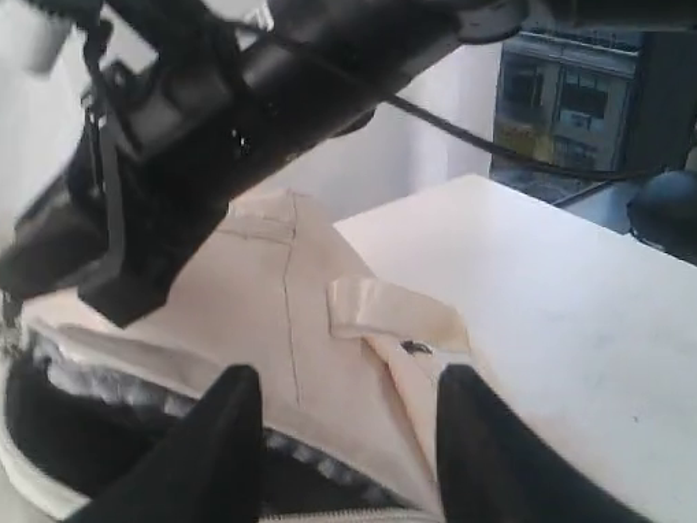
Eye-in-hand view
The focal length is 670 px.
Quick one: depth of pixel (390,330)? [centimetres] Answer in JSON. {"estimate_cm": 44.5}
Next: pixel (277,264) or pixel (458,26), which is closer to the camera? Answer in JSON. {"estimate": "pixel (458,26)"}
At what distance from the camera does pixel (273,152) appear? [centimetres] Answer in JSON. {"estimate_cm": 25.2}
Say how far pixel (390,330) is from pixel (7,273). [centimetres] Answer in JSON. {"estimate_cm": 24.7}
Give the depth of pixel (622,479) relative to the camera. [centimetres] Answer in JSON. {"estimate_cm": 47.5}
How far away does pixel (123,208) sit from the point where this was shot? [centimetres] Answer in JSON. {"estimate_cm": 23.8}
